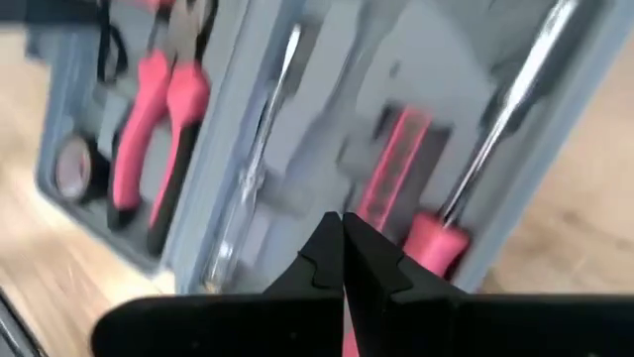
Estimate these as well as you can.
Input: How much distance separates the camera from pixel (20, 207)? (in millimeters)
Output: 273
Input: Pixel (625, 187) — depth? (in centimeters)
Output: 11.5
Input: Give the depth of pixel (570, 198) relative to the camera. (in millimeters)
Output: 121
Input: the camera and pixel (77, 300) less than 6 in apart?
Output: No
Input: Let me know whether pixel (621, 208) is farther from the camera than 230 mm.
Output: No
